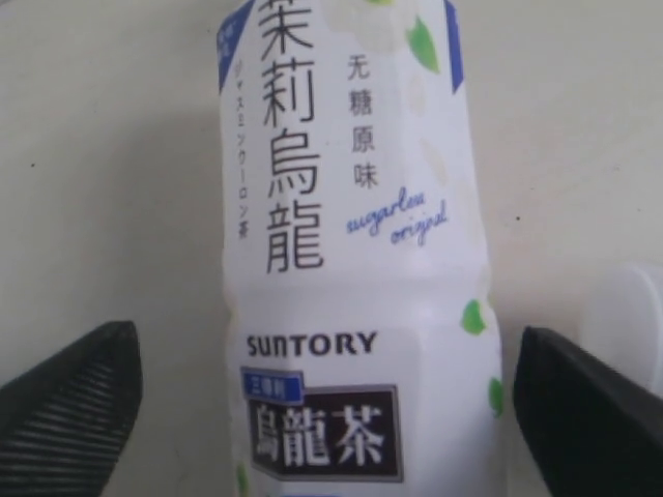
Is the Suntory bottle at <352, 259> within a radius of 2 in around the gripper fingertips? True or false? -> True.
